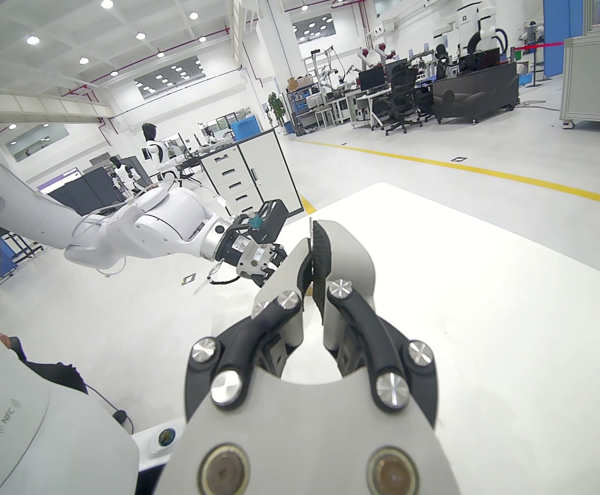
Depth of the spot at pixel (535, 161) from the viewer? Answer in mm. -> 1867
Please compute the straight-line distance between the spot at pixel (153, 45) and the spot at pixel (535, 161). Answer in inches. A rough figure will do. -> 323
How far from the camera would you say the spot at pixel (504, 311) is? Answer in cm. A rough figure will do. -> 29
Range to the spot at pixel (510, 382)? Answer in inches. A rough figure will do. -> 9
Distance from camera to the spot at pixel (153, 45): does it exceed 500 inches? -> No
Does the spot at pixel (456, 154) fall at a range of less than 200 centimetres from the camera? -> No
